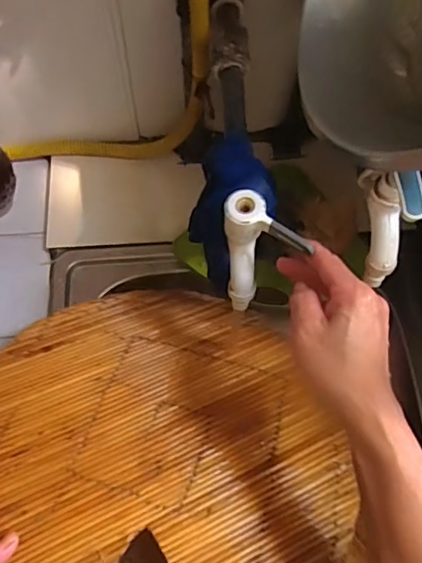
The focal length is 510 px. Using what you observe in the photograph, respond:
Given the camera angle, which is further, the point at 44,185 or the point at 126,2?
the point at 44,185

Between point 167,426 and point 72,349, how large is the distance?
0.141 m

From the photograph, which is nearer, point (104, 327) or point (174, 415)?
point (174, 415)

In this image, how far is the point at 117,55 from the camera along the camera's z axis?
24.65 inches

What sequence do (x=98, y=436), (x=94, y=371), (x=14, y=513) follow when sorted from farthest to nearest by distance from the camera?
(x=94, y=371), (x=98, y=436), (x=14, y=513)

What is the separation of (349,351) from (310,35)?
0.950 feet

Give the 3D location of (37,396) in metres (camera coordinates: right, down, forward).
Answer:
(-0.178, 0.118, 0.505)

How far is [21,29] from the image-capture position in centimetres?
58.8

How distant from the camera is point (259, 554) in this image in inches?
16.49

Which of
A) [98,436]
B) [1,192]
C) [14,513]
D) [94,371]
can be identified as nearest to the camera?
[14,513]

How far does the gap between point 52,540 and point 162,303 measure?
0.279 m

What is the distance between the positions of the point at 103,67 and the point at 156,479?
49.0 cm

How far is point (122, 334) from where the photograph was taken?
567 mm

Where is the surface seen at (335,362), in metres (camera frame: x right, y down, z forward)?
(0.083, 0.055, 0.342)

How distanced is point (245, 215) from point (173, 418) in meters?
0.223

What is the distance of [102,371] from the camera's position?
53.0cm

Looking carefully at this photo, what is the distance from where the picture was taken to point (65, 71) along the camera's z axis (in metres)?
0.641

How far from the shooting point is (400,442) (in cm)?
32.8

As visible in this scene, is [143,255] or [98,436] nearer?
[98,436]

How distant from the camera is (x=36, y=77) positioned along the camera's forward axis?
2.108ft

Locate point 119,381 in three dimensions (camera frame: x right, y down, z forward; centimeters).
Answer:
(-9.7, 10.5, 52.4)

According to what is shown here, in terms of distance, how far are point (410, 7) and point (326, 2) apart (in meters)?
0.073

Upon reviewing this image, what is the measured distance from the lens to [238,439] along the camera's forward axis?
0.487 metres
